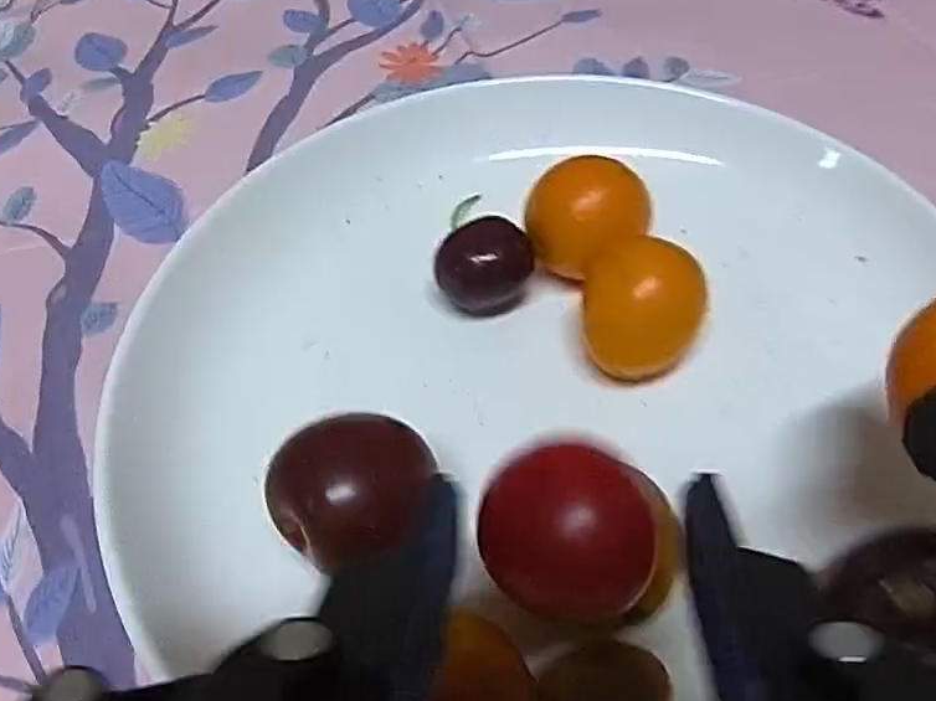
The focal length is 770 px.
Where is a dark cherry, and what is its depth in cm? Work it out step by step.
Location: (483, 267)
Opposite edges: (450, 301), (521, 230)
Apparent size = √((521 - 450)² + (301 - 230)²) = 100 px
True size ≈ 2.9 cm
Depth = focal length · true size / apparent size = 770 · 2.9 / 100 = 22.3 cm
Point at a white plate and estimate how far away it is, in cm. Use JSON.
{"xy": [828, 227], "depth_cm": 25.5}
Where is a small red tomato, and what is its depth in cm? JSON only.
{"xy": [567, 531], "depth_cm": 11.8}
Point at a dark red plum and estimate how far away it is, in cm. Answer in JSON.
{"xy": [350, 488], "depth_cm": 15.0}
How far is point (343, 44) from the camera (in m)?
0.323
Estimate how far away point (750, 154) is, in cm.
26.6
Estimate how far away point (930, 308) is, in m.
0.149
